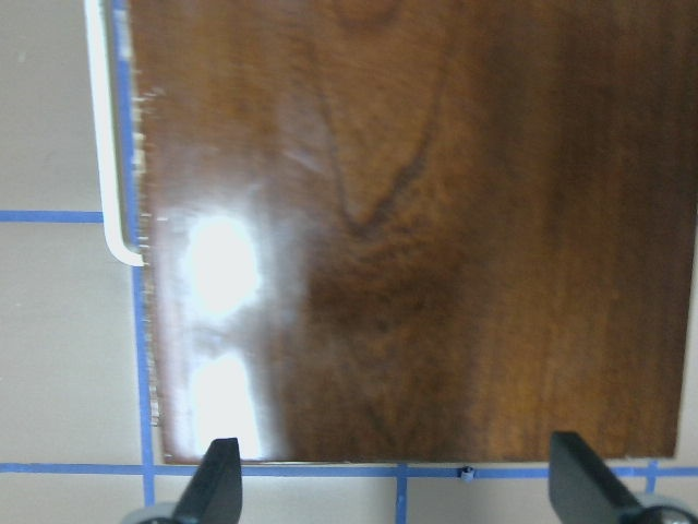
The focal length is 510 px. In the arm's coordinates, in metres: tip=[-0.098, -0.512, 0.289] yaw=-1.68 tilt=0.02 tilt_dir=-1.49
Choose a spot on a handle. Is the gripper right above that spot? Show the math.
Handle: pixel (110, 163)
Going straight down, the gripper lands at: (375, 362)
Error right in the picture ~ -0.144 m
Error up in the picture ~ 0.103 m
Picture right, in the arm's axes = (cos(yaw), sin(yaw)) = (cos(-1.68), sin(-1.68)) = (-0.109, -0.994)
Picture up, in the arm's axes = (-sin(yaw), cos(yaw)) = (0.994, -0.109)
Move = error right * picture right + error up * picture up = -0.144 * (-0.109, -0.994) + 0.103 * (0.994, -0.109) = (0.118, 0.132) m
Target = tip + move = (-0.098, -0.512) + (0.118, 0.132) = (0.020, -0.380) m
Distance to move = sqrt(0.118**2 + 0.132**2) = 0.177 m
Lined up (within 0.02 m)? 0.177 >= 0.02, so no
